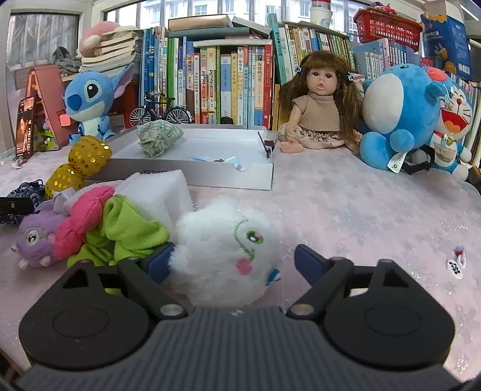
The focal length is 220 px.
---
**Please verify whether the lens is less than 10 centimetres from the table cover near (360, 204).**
no

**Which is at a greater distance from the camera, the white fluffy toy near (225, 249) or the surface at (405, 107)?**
the surface at (405, 107)

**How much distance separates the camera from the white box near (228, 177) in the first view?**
approximately 27.2 centimetres

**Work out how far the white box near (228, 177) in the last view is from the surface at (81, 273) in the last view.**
approximately 21.5 centimetres

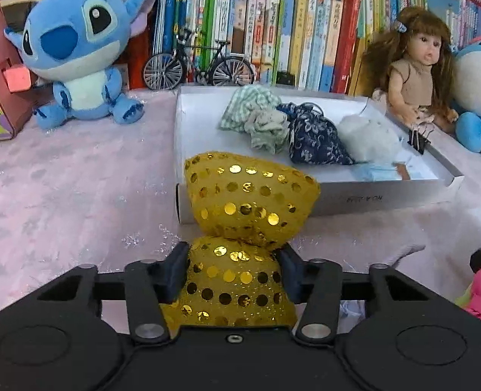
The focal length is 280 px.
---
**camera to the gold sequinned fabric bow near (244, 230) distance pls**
approximately 14.1 centimetres

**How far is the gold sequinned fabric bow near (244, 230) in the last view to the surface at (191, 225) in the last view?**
approximately 7.5 centimetres

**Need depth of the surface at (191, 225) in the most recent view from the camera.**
approximately 20.5 centimetres

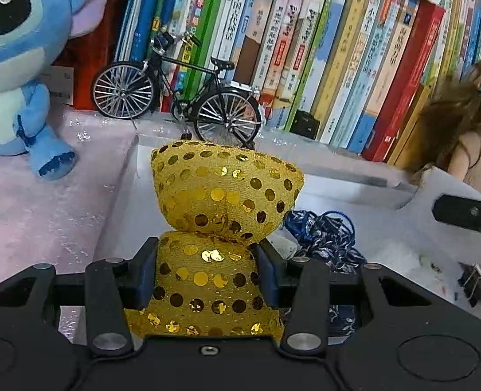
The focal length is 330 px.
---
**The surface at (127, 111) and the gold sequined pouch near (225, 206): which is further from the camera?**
the surface at (127, 111)

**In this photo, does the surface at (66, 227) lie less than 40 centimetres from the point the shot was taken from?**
yes

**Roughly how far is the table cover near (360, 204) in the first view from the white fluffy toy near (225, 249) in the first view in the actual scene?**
approximately 21.2 centimetres

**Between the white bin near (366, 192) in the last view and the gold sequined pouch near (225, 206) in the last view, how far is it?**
approximately 22.4 centimetres

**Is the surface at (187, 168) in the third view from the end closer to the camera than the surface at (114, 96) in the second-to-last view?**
yes

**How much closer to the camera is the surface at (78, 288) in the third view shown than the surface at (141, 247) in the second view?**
9.7 centimetres

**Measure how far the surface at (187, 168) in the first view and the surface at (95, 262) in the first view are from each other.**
approximately 16.6 centimetres

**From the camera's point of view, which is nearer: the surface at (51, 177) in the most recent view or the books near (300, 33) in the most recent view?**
the surface at (51, 177) in the most recent view

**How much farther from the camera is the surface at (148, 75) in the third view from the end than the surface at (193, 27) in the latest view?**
19.9 centimetres

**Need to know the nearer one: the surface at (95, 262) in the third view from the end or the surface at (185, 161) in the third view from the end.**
the surface at (95, 262) in the third view from the end

